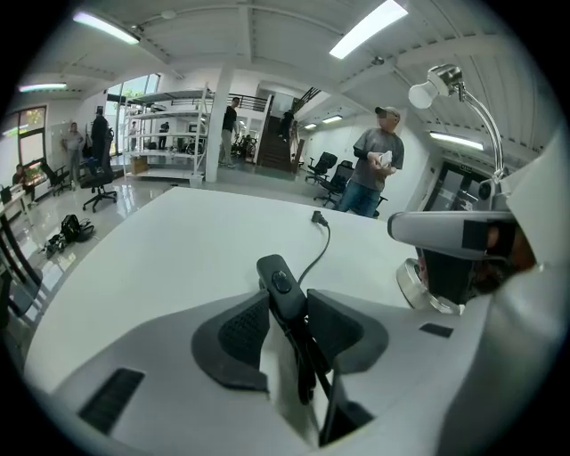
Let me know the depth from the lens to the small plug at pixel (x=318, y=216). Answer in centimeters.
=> 30.0 cm
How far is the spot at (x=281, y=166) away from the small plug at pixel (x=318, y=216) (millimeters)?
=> 5179 mm
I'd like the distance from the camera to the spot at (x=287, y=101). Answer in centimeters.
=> 519.0 cm
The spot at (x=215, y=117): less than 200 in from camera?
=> Yep
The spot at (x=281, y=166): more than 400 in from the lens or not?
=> Nope
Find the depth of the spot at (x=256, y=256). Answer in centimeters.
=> 19.1 cm
